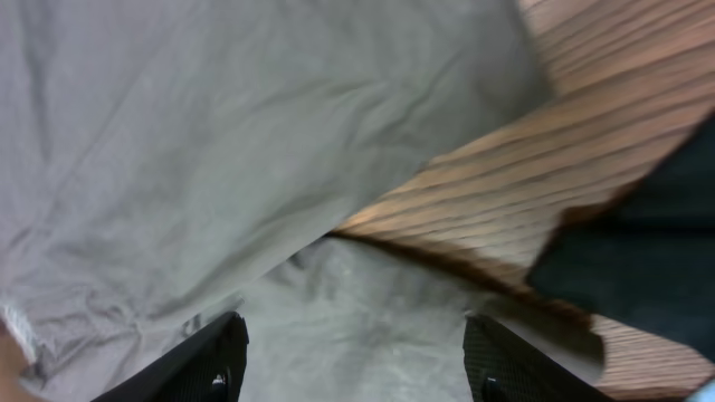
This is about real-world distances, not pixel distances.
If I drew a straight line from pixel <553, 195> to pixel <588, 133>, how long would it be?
approx 0.029 metres

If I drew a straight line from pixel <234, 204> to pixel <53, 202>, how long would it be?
approx 0.178 metres

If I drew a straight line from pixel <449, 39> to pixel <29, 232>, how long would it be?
approx 0.368 metres

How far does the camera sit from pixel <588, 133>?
That's 0.143 metres.

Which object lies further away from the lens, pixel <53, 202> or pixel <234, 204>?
That would be pixel <53, 202>.

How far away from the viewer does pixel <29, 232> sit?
About 0.308 metres.

